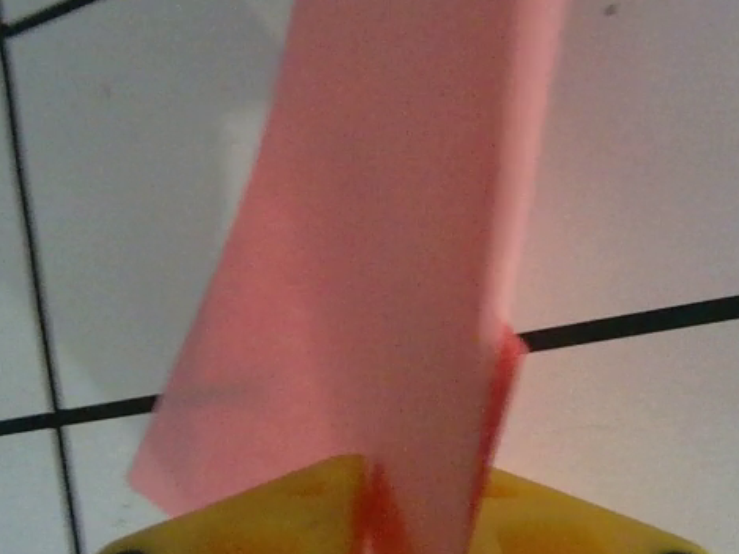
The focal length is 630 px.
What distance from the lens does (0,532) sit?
16.4cm

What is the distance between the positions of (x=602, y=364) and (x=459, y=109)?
54 mm

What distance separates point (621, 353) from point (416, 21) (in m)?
0.07

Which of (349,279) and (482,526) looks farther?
(349,279)

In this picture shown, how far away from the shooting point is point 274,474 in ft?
0.44

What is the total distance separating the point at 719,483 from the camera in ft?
0.35

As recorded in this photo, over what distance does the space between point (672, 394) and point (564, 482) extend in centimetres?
2.5

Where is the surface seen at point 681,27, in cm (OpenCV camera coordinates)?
(5.5, -4.4, 10.6)

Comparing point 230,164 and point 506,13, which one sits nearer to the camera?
point 506,13

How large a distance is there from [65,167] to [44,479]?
0.08 m

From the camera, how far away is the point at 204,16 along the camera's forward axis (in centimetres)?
14.1

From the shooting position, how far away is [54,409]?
158 mm

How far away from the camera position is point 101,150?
152 millimetres

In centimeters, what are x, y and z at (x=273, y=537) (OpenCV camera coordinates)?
(-1.1, 3.0, 7.2)

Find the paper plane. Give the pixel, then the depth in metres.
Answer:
[410, 195], 0.120 metres

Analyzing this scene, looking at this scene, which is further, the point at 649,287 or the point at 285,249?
the point at 285,249

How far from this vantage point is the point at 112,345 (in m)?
0.15

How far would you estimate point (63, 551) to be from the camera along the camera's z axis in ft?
0.52
